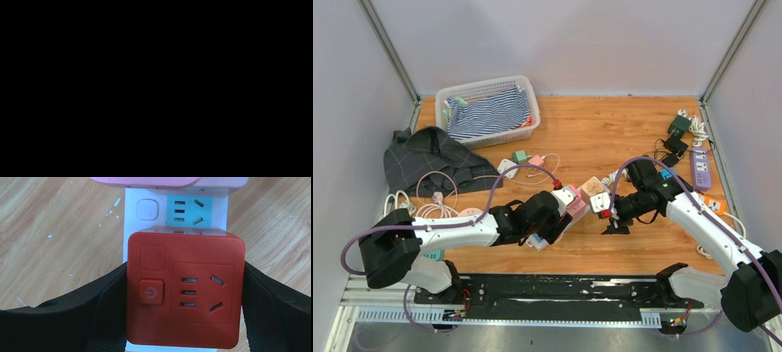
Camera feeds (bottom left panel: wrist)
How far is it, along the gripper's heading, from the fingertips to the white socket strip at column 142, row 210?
around 38 mm

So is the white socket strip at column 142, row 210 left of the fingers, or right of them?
left

